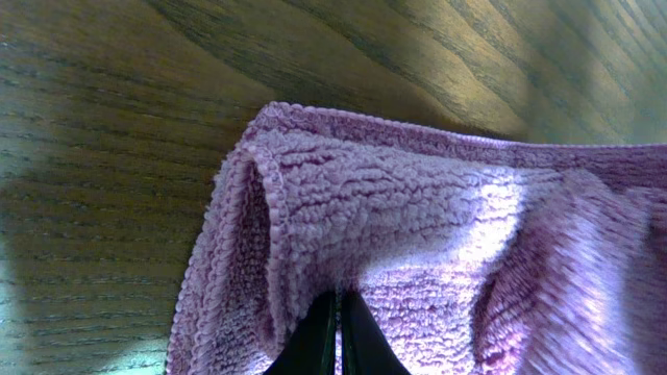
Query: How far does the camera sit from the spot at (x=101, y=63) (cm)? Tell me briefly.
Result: From the viewpoint of this photo, the spot at (x=101, y=63) is 6.3 cm away.
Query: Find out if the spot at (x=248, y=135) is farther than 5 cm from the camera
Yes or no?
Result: yes
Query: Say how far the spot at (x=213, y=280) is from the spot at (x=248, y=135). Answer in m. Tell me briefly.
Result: Measured point to point, the spot at (x=213, y=280) and the spot at (x=248, y=135) are 0.035 m apart.
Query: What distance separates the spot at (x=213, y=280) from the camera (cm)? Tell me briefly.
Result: From the viewpoint of this photo, the spot at (x=213, y=280) is 7.9 cm away.
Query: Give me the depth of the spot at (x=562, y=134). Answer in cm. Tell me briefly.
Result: The range from the camera to the spot at (x=562, y=134) is 15.4 cm.
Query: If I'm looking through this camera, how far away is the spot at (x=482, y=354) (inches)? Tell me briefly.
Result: The depth of the spot at (x=482, y=354) is 5.5 in.
